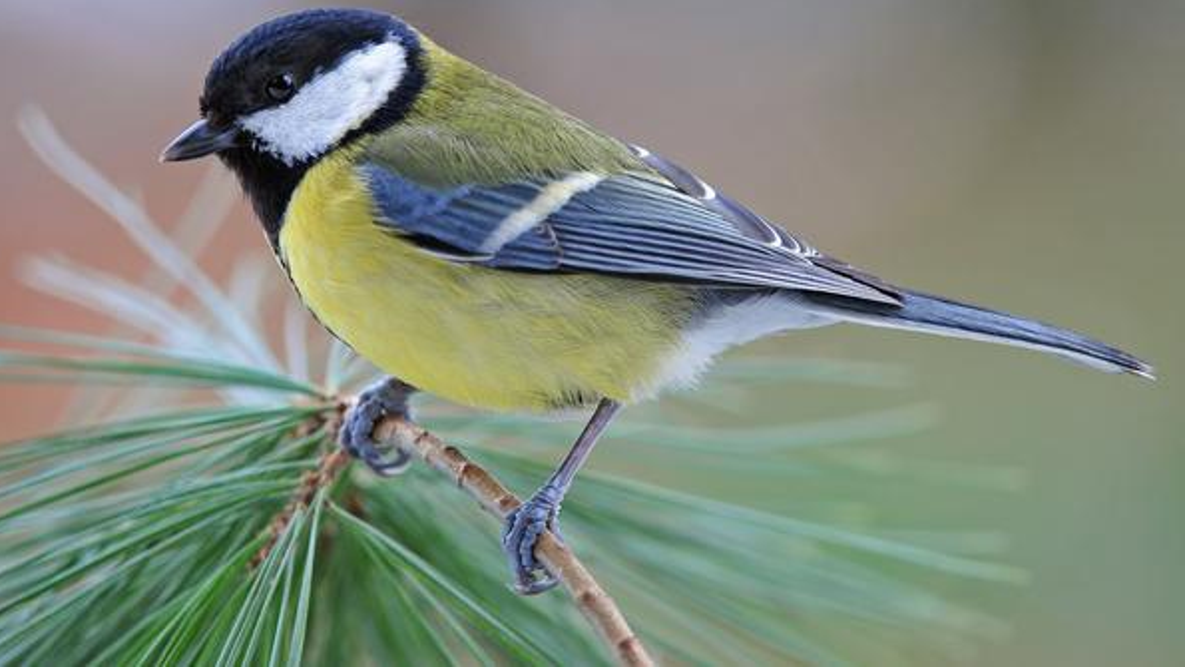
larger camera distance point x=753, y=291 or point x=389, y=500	Point x=753, y=291
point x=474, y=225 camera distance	28.3 centimeters
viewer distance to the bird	28.2 centimeters
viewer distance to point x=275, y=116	29.3 centimeters
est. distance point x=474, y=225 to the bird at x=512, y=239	0.6 centimeters
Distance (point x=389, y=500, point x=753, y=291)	6.9 centimeters
